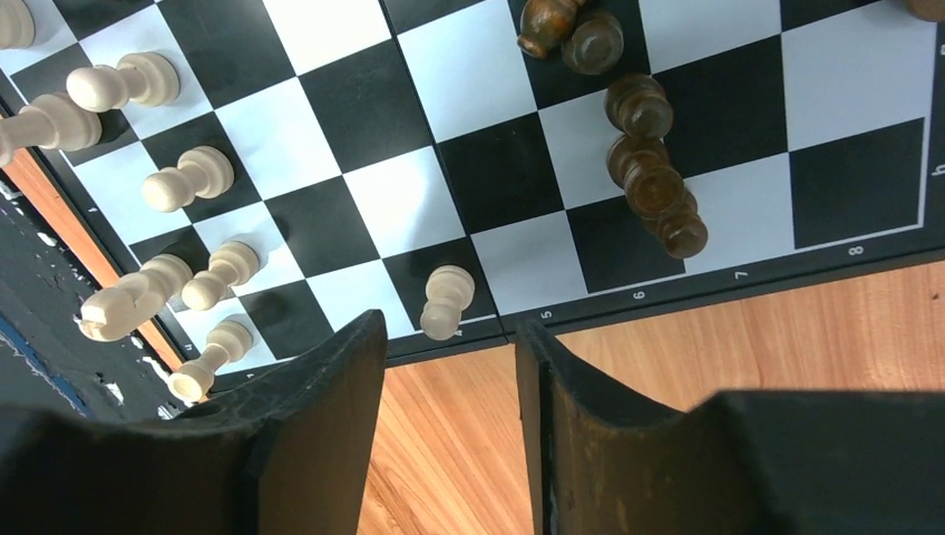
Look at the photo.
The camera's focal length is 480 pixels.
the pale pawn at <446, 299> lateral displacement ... Left by 0.1 cm
